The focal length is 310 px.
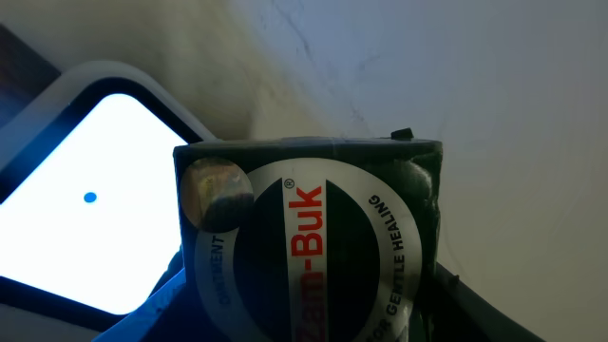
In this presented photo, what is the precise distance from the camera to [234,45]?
6.26 inches

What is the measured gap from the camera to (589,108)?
169 mm

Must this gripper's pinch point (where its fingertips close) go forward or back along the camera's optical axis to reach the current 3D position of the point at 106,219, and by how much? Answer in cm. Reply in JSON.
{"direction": "forward", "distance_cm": 2.4}

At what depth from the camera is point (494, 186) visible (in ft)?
0.733

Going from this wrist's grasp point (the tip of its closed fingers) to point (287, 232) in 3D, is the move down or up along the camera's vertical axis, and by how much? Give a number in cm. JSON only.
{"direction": "up", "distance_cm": 2.0}

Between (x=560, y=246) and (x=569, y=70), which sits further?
(x=560, y=246)

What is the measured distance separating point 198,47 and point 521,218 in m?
0.270

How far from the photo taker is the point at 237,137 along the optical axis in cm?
20.7

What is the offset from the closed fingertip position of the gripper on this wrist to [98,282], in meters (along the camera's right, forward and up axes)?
(-0.077, 0.021, -0.008)

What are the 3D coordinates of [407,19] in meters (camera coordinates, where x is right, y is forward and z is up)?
(0.049, 0.142, 0.070)

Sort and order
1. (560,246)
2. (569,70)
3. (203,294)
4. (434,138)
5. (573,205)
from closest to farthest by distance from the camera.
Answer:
(203,294)
(569,70)
(434,138)
(573,205)
(560,246)

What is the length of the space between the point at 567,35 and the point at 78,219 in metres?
0.222

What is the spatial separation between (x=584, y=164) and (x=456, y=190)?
0.256 ft

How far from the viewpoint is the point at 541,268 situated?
30.4 cm

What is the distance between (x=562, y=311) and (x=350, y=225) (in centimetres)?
44.1

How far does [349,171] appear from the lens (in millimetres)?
70

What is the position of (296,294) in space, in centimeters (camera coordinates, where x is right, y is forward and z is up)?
(-0.1, 7.3, -3.0)

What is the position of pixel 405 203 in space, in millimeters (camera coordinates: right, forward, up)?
(24, 71, -8)

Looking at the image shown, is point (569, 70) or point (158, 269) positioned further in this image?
point (569, 70)

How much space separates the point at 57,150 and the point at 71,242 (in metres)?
0.033

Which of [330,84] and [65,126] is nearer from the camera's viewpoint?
[65,126]

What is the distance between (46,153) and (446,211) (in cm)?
25.5

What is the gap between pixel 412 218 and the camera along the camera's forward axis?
0.234ft

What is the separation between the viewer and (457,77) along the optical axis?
0.162 m

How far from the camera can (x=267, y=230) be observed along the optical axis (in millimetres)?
71

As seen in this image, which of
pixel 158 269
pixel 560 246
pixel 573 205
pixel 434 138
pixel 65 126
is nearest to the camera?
pixel 65 126

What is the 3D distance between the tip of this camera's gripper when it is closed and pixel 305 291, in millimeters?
23
